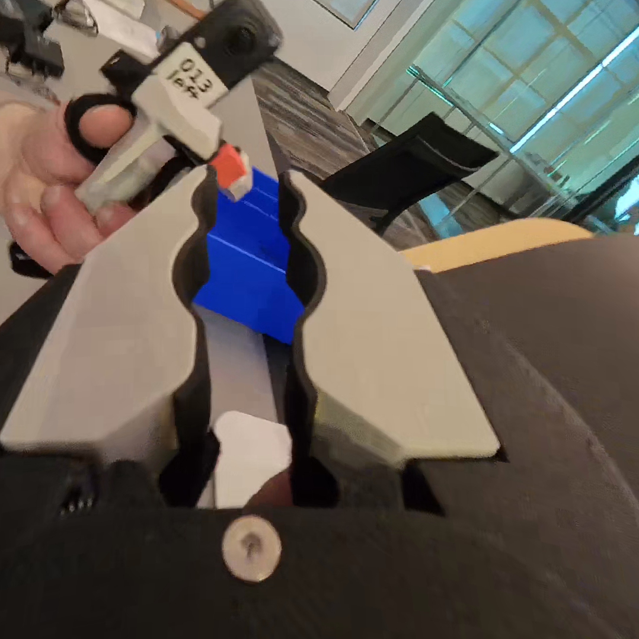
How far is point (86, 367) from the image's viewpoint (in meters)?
0.072

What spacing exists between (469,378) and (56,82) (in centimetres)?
91.1

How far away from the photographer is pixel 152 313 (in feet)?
0.267

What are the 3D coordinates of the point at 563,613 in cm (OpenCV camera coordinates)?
(2.2, 2.6, 5.6)

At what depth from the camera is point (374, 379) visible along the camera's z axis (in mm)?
78

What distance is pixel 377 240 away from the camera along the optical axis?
104mm

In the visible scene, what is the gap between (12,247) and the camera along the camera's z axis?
250mm

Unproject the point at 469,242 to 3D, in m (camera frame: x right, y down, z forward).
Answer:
(0.130, -0.075, 0.446)

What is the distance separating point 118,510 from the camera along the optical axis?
0.055 m

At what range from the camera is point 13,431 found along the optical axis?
0.209 ft

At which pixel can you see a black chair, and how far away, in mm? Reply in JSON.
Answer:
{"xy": [407, 174], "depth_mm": 1380}

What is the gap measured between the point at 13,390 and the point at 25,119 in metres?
0.264

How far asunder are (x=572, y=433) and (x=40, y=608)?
68 mm

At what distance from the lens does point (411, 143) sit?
3.883 feet
